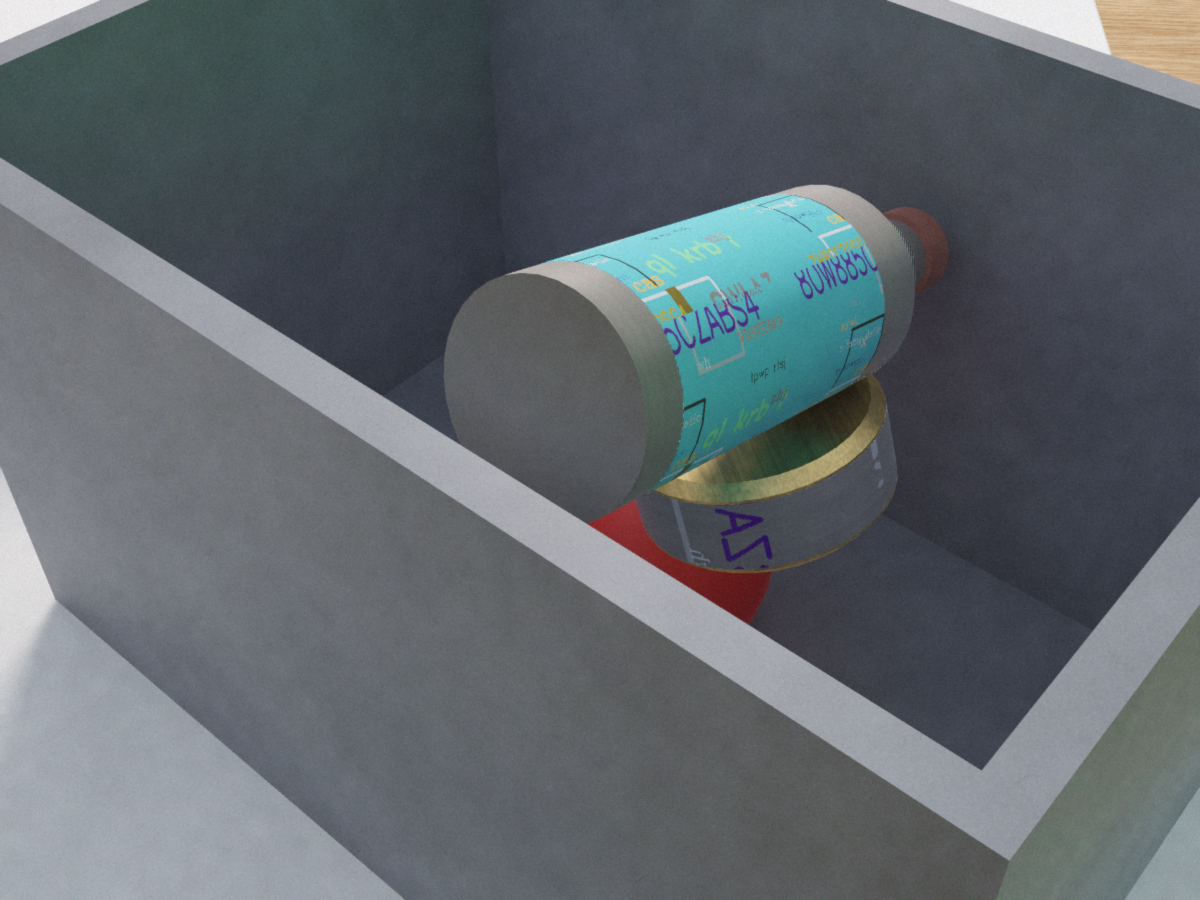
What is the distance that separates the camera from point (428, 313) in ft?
2.16

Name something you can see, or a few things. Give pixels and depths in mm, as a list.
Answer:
- bottle (682, 341): 346 mm

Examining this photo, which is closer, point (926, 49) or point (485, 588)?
point (485, 588)

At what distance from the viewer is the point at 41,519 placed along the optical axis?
528mm

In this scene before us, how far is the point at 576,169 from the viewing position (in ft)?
2.01

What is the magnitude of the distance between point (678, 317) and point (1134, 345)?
19.9 cm

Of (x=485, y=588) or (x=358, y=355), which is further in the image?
(x=358, y=355)

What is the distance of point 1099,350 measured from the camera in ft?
1.59

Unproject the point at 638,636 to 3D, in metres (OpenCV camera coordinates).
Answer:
(0.008, 0.036, 0.285)

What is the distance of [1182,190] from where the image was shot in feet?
1.42

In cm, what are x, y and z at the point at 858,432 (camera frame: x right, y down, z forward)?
(7.8, -0.5, 44.0)

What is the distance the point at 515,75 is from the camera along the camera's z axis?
23.90 inches

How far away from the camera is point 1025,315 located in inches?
19.54

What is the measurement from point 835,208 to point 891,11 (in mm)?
85

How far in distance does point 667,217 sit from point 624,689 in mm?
325

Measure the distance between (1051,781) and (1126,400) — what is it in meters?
0.26

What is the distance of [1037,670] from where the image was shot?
54.2 cm

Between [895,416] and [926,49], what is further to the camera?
[895,416]
